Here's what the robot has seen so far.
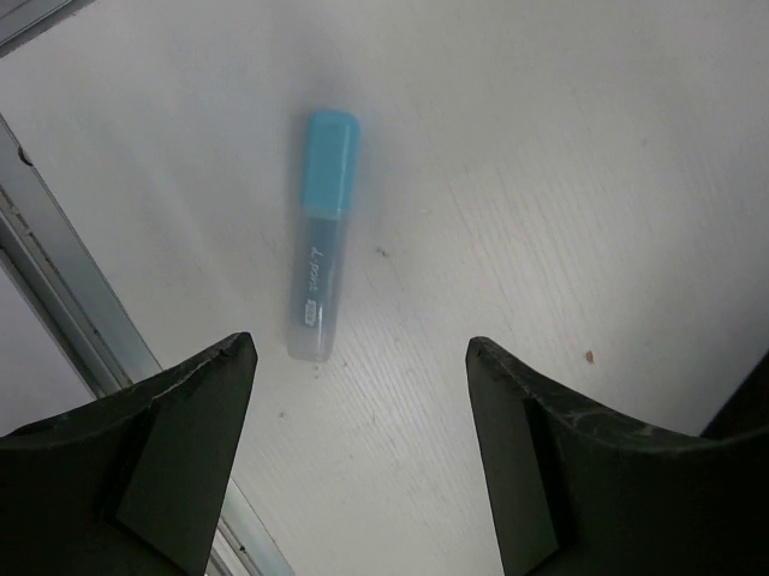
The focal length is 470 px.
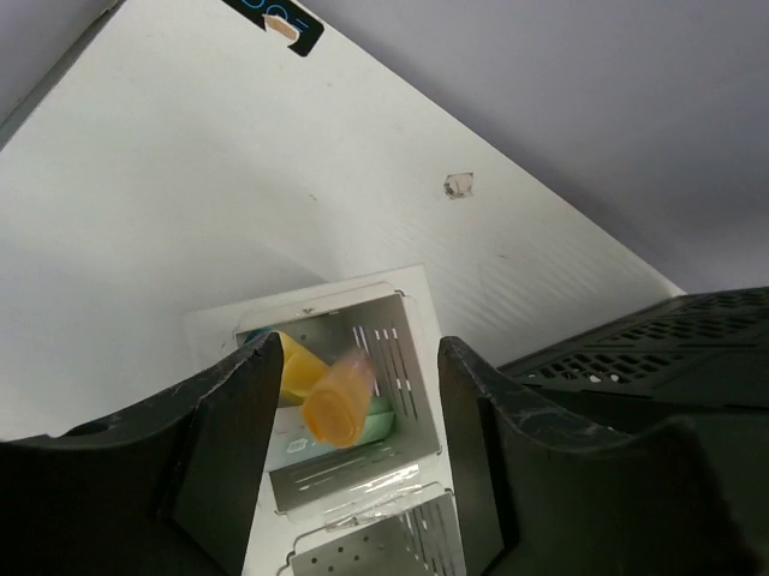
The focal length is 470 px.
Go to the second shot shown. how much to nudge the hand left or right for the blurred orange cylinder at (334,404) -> 0.010 metres to the left
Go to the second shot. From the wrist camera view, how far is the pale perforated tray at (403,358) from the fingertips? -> 0.077 metres
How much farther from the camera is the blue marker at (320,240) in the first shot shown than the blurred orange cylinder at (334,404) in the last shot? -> 0.042 metres
